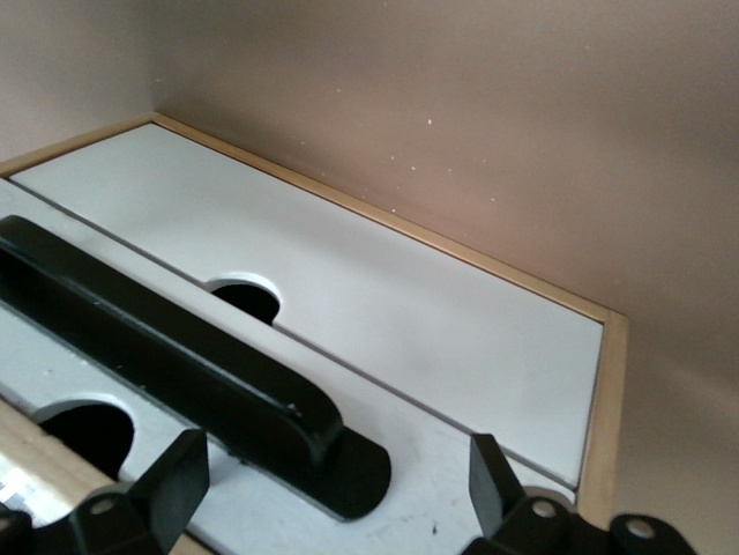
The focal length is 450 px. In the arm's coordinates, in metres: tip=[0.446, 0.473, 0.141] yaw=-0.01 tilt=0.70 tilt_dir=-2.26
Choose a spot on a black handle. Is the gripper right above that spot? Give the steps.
Black handle: pixel (331, 461)
Going straight down, the gripper lands at: (342, 442)
Error right in the image ≈ 0.004 m
Error up in the image ≈ 0.010 m (as if seen from straight overhead; perspective puts the point's pixel below the landing spot)
Image right, in the arm's axes = (cos(yaw), sin(yaw)) = (cos(-0.01), sin(-0.01)) = (1.000, -0.010)
Image up, in the arm's axes = (-sin(yaw), cos(yaw)) = (0.010, 1.000)
Move = error right × image right + error up × image up = 0.004 × (1.000, -0.010) + 0.010 × (0.010, 1.000) = (0.004, 0.010) m
New position = tip + move = (0.446, 0.473) + (0.004, 0.010) = (0.450, 0.483) m
Length of the move = √(0.004² + 0.010²) = 0.011 m
Lined up (within 0.02 m)? 0.011 < 0.02, so yes
